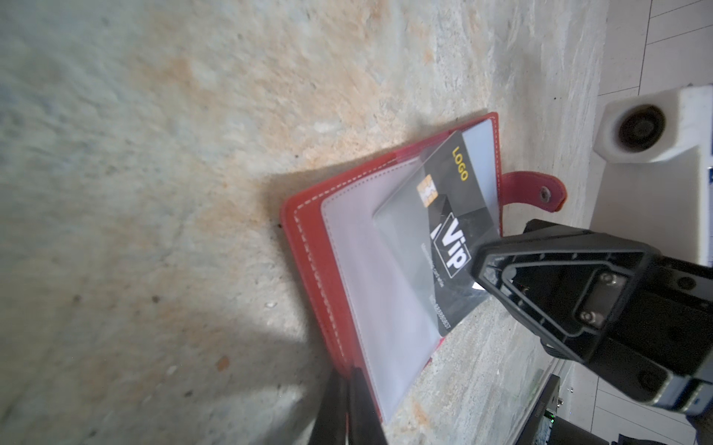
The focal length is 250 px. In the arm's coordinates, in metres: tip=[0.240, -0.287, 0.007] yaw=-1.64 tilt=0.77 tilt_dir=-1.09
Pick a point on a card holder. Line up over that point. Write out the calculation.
Card holder: at (308, 238)
Where the gripper would land: (340, 377)
Offset right in the picture ≈ -0.017 m
Offset up in the picture ≈ 0.051 m
Picture right, in the arm's axes = (cos(yaw), sin(yaw)) = (cos(-1.64), sin(-1.64)) = (-0.069, -0.998)
Picture up, in the arm's axes = (-sin(yaw), cos(yaw)) = (0.998, -0.069)
Move = offset right × picture right + offset up × picture up = -0.017 × (-0.069, -0.998) + 0.051 × (0.998, -0.069) = (0.052, 0.013) m
Goal = tip + move = (0.240, -0.287) + (0.052, 0.013) = (0.292, -0.274) m
Distance to move = √(0.052² + 0.013²) = 0.054 m
Already lined up (within 0.02 m)? 0.054 ≥ 0.02, so no
